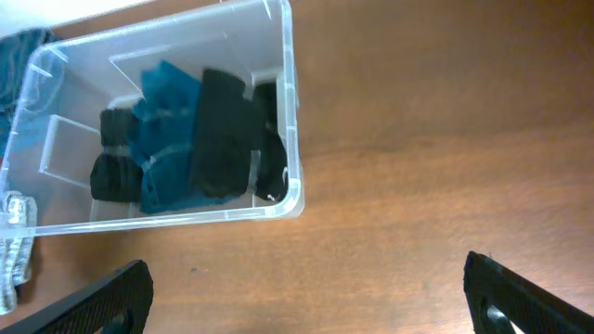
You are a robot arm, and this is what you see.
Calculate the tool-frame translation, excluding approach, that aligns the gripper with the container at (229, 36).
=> 94 mm left and 61 mm up.
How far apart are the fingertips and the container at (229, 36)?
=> 406 mm.
